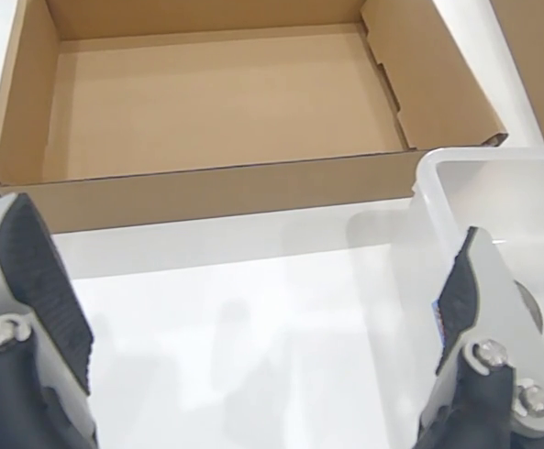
**If I'm looking through this camera, how far away is the spot at (47, 2)?**
33.8 centimeters.

**If I'm looking through this camera, how far away is the spot at (281, 93)?**
38.0 centimeters.

**If I'm looking through this camera, how far away is the spot at (260, 360)?**
27.5 centimeters.

**If I'm looking through this camera, how far away is the spot at (335, 169)?**
28.4 centimeters.

**If I'm looking through this camera, how far away is the spot at (184, 52)?**
39.0 centimeters.

**If I'm looking through this camera, how far away is the spot at (336, 345)?**
28.5 centimeters.

